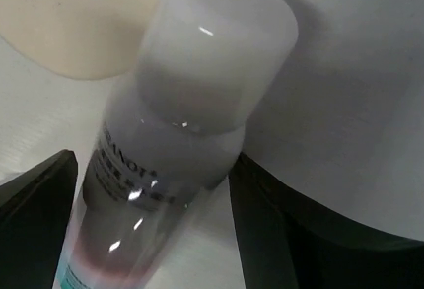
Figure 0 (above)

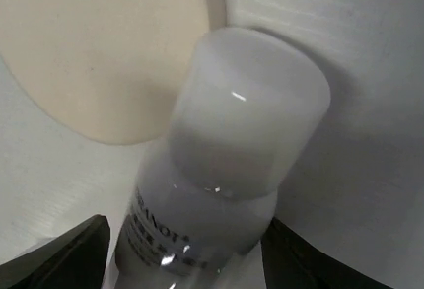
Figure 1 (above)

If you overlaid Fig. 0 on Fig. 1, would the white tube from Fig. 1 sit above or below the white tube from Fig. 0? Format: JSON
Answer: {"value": "below"}
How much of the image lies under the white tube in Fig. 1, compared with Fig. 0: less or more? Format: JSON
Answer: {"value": "less"}
